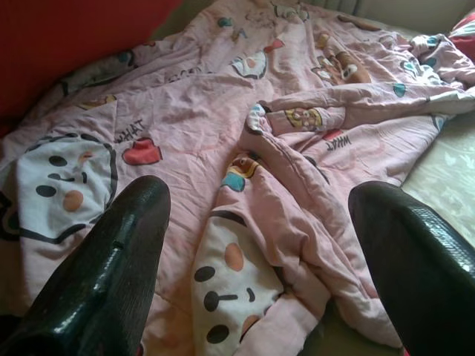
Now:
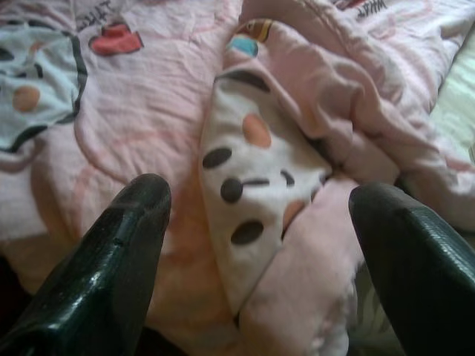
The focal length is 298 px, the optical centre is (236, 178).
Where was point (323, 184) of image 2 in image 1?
[275, 301]
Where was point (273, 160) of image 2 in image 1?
[242, 280]
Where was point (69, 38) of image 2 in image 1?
[109, 151]
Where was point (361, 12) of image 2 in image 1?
[329, 147]
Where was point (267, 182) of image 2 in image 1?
[236, 298]
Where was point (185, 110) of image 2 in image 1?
[187, 220]
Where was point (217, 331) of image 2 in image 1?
out of view
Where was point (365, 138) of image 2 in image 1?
[308, 269]
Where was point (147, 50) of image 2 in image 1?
[164, 162]
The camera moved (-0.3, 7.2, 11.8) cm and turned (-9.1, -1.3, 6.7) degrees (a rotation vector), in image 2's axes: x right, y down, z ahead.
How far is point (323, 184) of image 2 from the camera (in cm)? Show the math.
Match in image 1: (275, 301)
Lens distortion: small
With the camera's turn undone = (275, 301) rotated by (9.1, 1.3, -6.7) degrees = (291, 244)
Parallax in y = 244 - 184 = 60 px
Pixels from centre = 244 - 178 = 66 px
Depth = (focal length · move down - pixels from centre · move ahead) / parallax = (298 · 7.2 - 66 · 11.8) / 60 = (2145.6 - 778.8) / 60 = 1366.8 / 60 = 22.8 cm
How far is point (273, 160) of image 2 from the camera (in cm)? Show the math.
Match in image 1: (242, 280)
Lens distortion: small
With the camera's turn undone = (242, 280) rotated by (9.1, 1.3, -6.7) degrees = (257, 228)
Parallax in y = 228 - 160 = 68 px
Pixels from centre = 228 - 178 = 50 px
Depth = (focal length · move down - pixels from centre · move ahead) / parallax = (298 · 7.2 - 50 · 11.8) / 68 = (2145.6 - 590) / 68 = 1555.6 / 68 = 22.9 cm
